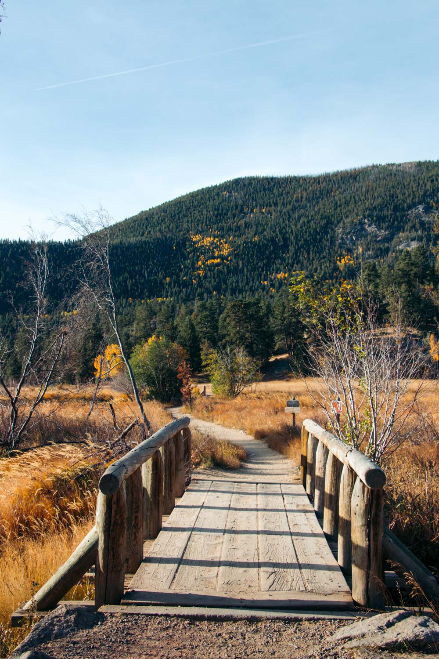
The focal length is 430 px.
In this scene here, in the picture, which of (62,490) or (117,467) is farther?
(62,490)

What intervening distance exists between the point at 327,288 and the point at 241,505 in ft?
14.8

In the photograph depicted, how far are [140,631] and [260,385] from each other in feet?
151

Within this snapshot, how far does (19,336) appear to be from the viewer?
10391mm

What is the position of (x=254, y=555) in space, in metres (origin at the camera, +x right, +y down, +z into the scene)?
(0.29, 1.88, 3.58)

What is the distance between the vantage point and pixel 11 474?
21.4 feet

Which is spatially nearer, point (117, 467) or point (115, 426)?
point (117, 467)

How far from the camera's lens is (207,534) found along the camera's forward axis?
404cm

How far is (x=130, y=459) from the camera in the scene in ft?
10.9

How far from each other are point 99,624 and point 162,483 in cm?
171

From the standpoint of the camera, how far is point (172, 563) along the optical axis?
346 cm

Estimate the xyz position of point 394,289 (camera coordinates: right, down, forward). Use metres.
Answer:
(3.62, -0.82, 8.88)

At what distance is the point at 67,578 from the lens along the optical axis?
3.08 m

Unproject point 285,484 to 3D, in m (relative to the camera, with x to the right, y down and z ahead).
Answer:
(0.89, 2.10, 5.80)

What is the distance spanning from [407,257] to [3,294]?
181 feet

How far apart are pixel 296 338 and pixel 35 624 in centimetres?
5652

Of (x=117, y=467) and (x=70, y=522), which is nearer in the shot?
(x=117, y=467)

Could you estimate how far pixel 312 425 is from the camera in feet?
18.0

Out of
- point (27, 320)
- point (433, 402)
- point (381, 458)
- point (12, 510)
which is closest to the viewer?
point (12, 510)

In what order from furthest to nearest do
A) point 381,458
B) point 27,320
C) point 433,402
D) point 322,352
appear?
point 433,402 → point 27,320 → point 322,352 → point 381,458

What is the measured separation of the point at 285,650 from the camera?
7.97ft

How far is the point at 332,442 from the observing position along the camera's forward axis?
4.16 meters

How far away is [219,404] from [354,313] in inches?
728
